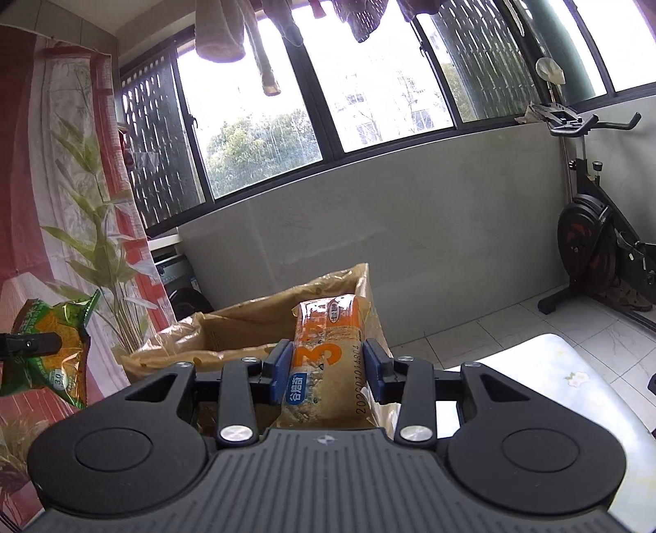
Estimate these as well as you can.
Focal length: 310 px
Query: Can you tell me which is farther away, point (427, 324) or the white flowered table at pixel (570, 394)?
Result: Point (427, 324).
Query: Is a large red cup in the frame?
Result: No.
